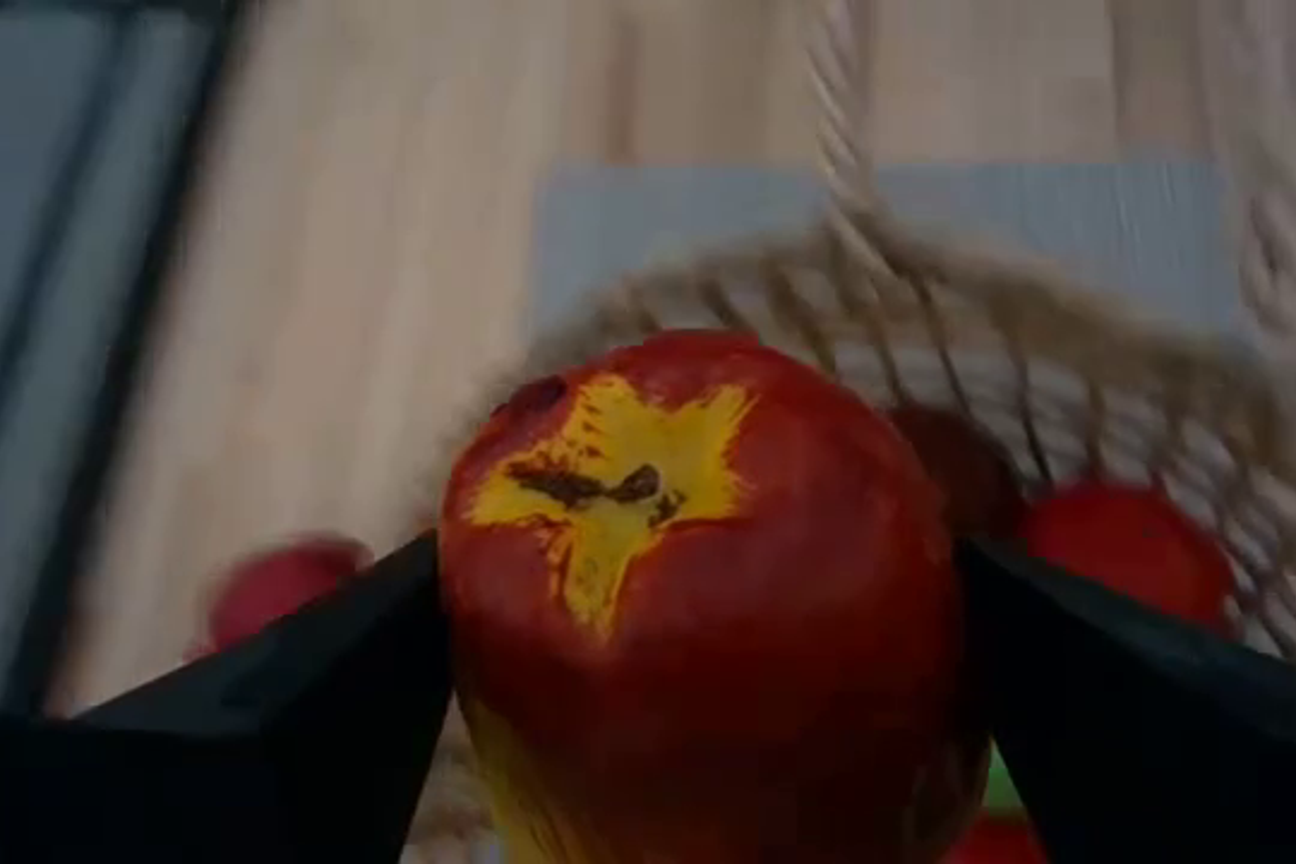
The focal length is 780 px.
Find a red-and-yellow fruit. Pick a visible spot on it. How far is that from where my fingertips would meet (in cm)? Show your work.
Where the fingertips would meet: pixel (720, 575), depth ≈ 11.0 cm
Red-and-yellow fruit: pixel (699, 586), depth ≈ 7.6 cm
Ahead = object depth - fingertip depth = 7.6 - 11.0 = -3.4 cm
Right of the fingertips ≈ -0.5 cm
Down from the fingertips ≈ -0.5 cm
Total distance = √(ahead² + right² + down²) = √((-3.4)² + (-0.5)² + (-0.5)²) = 3.5 cm
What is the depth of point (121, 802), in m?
0.044
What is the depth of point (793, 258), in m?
0.287
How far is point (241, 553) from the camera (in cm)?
40.2
